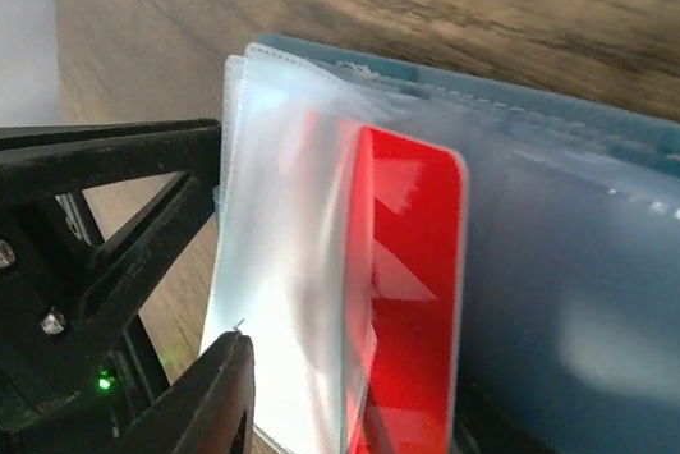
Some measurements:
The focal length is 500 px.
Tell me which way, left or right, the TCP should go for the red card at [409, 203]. right
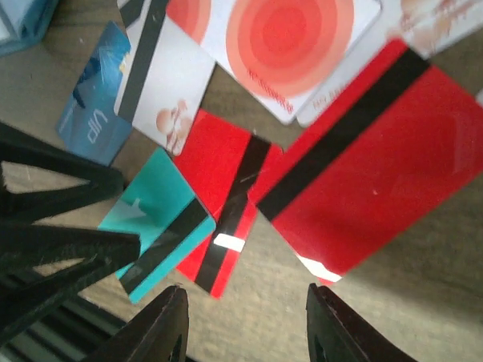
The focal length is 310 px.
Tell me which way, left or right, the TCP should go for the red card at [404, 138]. right
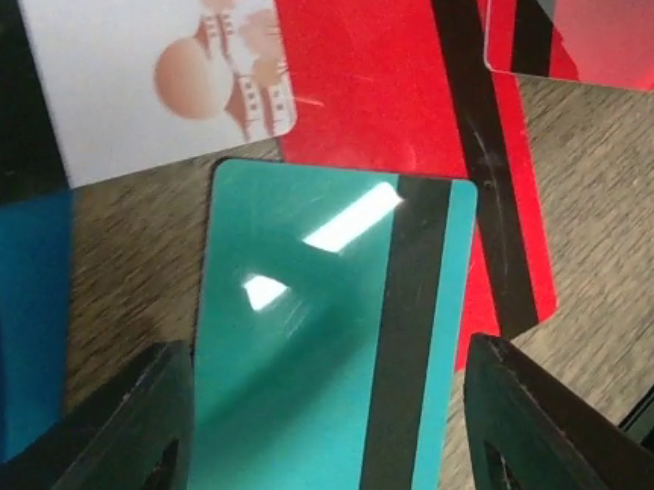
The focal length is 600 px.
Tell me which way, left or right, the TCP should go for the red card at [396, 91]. right
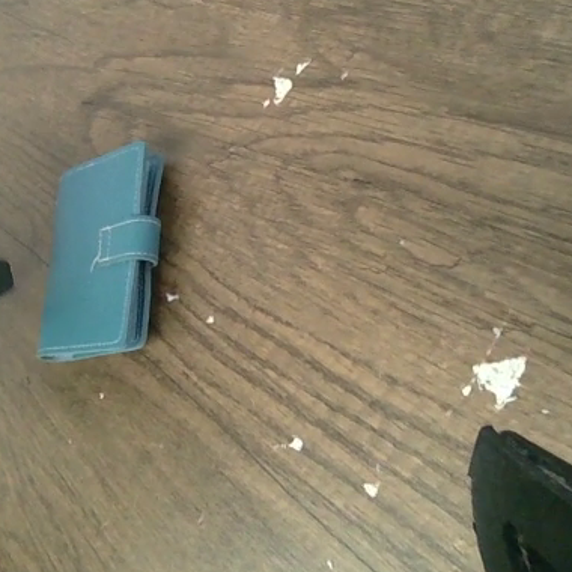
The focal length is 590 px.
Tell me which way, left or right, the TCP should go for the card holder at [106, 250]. left
